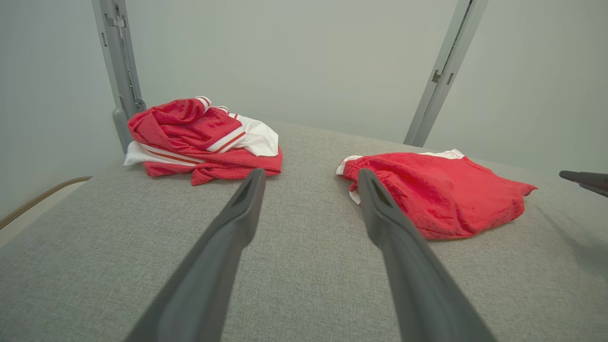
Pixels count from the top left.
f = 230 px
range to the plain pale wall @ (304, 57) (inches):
28.3
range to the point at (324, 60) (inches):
28.2
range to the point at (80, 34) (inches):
21.7
